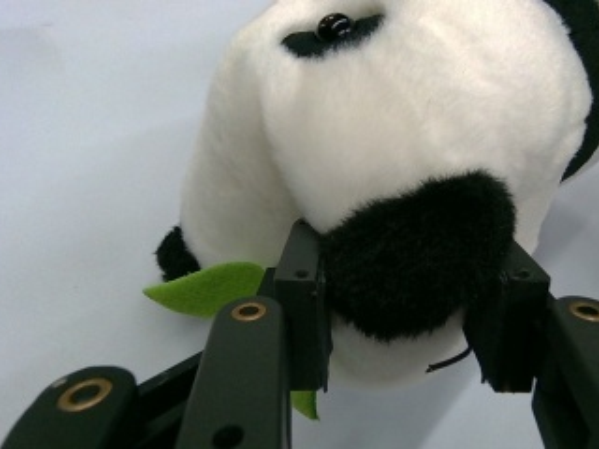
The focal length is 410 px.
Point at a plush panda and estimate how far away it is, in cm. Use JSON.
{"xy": [409, 115], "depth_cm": 10.2}
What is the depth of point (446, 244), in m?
0.083
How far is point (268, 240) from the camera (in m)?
0.116
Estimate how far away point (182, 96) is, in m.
0.230
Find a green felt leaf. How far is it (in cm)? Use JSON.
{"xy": [193, 294], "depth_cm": 13.2}
